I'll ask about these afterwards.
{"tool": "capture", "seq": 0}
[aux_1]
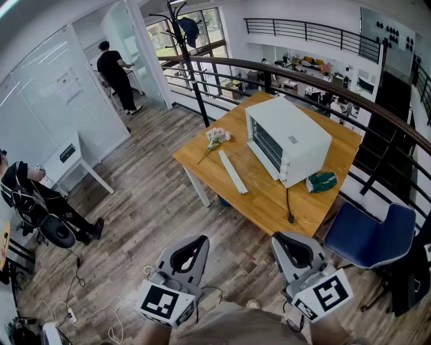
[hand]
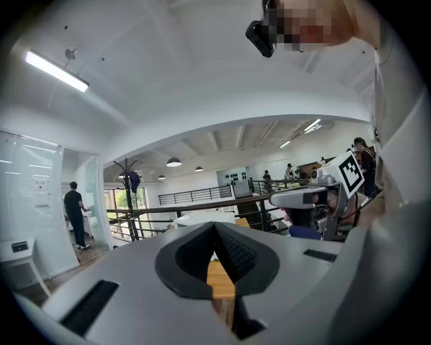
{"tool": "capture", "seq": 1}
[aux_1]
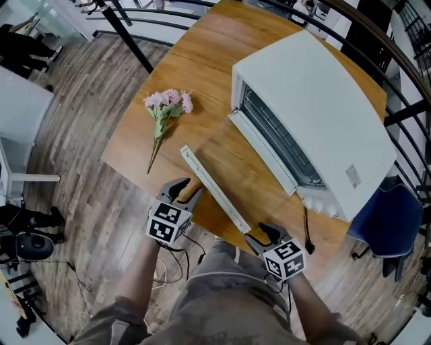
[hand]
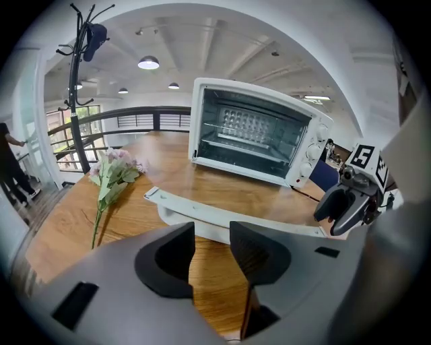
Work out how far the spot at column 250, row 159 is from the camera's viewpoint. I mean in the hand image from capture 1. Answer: about 0.37 m
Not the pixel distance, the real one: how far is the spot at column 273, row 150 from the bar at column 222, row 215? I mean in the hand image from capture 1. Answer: about 0.38 m
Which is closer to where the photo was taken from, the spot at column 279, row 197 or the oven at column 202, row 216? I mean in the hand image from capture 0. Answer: the spot at column 279, row 197
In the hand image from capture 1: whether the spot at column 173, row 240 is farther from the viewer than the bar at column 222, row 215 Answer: nope
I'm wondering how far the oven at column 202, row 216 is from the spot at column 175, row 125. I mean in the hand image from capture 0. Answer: about 1.46 m
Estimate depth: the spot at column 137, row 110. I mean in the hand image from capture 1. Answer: about 0.72 m
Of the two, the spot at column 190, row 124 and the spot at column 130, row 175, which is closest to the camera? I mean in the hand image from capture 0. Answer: the spot at column 130, row 175
